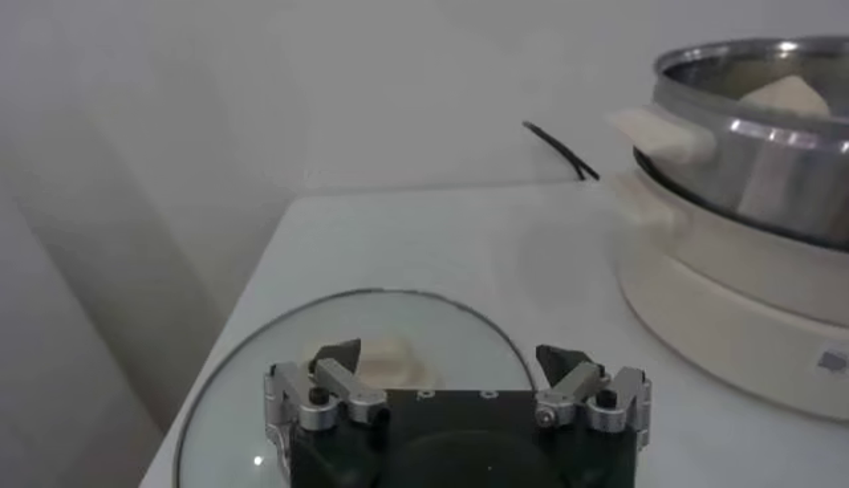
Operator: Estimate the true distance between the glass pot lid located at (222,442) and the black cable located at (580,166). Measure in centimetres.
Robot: 58.3
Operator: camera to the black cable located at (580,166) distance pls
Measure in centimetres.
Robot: 66.7
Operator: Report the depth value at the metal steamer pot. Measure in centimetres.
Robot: 27.7
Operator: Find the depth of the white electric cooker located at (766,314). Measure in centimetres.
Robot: 31.8
